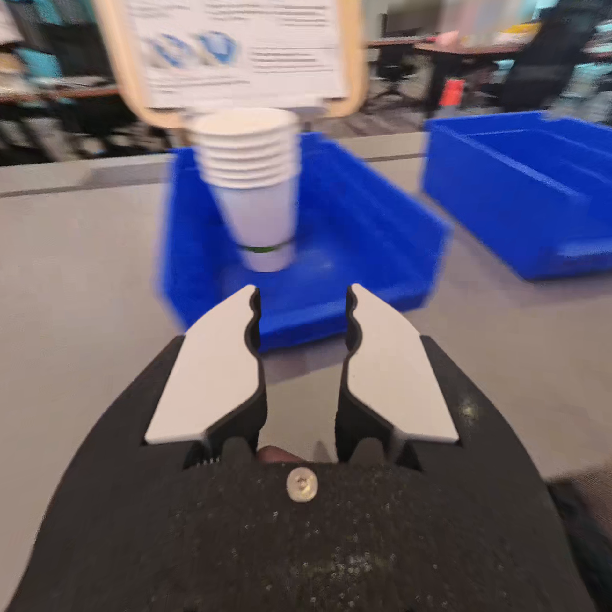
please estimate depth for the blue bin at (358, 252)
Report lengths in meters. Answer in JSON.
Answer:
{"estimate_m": 0.333}
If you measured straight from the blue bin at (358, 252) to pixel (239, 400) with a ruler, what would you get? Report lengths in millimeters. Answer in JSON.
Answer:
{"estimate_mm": 293}
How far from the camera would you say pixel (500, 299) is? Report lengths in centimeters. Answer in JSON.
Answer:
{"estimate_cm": 28.2}
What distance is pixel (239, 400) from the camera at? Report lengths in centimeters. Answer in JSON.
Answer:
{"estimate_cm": 6.9}
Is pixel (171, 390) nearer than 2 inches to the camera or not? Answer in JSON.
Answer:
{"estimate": false}
